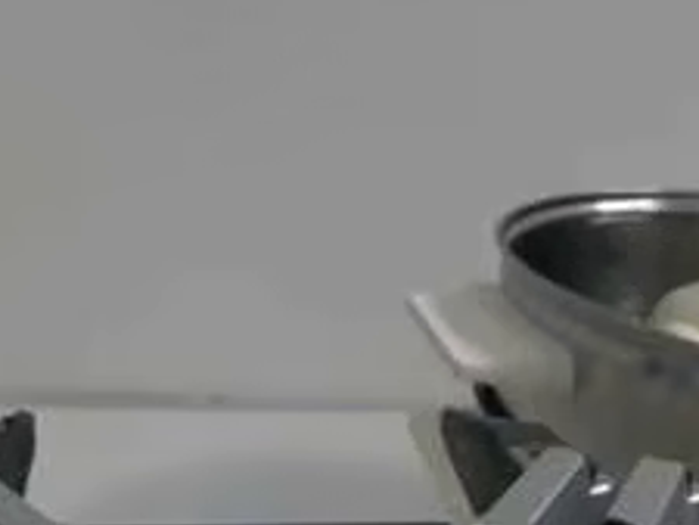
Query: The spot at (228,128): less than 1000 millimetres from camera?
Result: Yes.
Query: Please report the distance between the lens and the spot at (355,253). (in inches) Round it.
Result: 30 inches.
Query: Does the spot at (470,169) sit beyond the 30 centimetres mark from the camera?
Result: Yes.
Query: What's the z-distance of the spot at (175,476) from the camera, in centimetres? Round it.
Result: 68 centimetres.
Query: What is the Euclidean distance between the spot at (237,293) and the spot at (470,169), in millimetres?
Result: 194 millimetres.
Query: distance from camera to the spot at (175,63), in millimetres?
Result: 700 millimetres.
